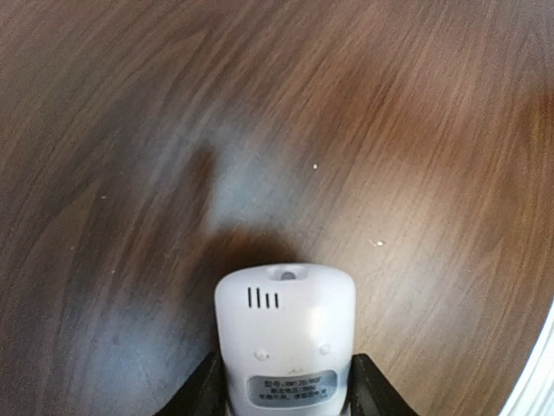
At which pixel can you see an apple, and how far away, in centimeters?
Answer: Not in this picture.
